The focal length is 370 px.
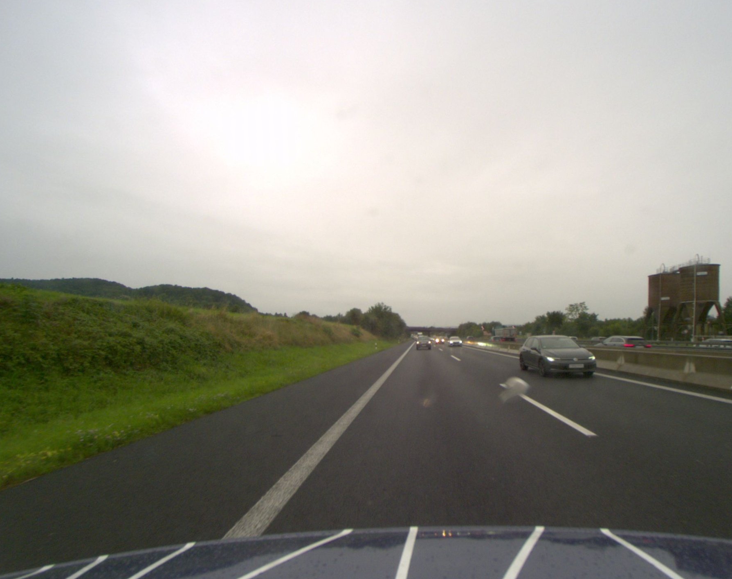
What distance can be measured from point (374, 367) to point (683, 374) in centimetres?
1412

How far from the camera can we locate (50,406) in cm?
875

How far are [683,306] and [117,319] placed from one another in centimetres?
9047

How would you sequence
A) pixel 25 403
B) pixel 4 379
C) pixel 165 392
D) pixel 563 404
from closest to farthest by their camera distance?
1. pixel 563 404
2. pixel 25 403
3. pixel 4 379
4. pixel 165 392

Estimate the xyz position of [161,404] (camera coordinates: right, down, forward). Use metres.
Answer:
(-5.21, 3.04, 10.17)

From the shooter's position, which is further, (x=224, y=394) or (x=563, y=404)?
(x=224, y=394)

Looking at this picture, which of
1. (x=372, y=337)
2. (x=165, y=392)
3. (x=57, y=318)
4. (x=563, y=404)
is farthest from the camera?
(x=372, y=337)

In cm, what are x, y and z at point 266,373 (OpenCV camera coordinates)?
(-443, 390, 1747)

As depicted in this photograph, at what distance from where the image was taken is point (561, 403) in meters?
7.96

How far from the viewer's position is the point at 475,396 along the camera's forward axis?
30.5 ft

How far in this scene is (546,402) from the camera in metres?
8.10

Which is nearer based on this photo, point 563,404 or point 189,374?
point 563,404

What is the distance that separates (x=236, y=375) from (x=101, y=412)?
6.69 meters

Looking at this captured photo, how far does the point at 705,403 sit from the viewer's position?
7036 millimetres

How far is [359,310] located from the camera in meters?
79.1

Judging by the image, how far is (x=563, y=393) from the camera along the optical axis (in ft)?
29.9

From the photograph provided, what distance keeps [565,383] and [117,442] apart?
447 inches

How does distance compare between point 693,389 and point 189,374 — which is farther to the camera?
point 189,374

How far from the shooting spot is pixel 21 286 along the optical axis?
17288mm

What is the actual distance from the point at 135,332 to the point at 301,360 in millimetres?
9975

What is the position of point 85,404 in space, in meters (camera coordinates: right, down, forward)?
(-6.35, 2.70, 9.23)

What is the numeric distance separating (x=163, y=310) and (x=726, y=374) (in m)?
20.4

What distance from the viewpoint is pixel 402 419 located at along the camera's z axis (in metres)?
7.16
